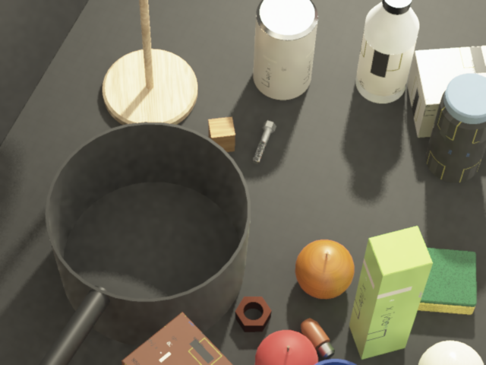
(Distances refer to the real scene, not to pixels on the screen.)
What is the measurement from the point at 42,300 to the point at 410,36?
47.5 cm

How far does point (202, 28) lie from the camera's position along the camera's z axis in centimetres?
151.7

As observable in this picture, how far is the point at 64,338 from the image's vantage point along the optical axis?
118.2cm

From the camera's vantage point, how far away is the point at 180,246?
4.490ft

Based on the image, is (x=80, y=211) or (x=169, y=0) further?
(x=169, y=0)

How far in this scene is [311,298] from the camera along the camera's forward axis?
134.6 cm

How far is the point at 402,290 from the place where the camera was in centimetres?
118.7

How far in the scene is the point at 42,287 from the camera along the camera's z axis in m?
1.346

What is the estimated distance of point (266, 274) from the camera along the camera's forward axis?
1359 millimetres

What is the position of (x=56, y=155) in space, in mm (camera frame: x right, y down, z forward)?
(-205, -30, 1426)

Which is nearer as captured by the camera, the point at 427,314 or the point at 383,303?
the point at 383,303

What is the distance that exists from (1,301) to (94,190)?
151 mm

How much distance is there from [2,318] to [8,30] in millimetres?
426

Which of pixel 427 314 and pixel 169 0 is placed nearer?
pixel 427 314

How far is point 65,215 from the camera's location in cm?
134.1

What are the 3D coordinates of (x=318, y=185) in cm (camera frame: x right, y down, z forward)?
(8.2, 0.4, 141.4)

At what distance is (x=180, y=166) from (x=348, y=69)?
24.9 centimetres
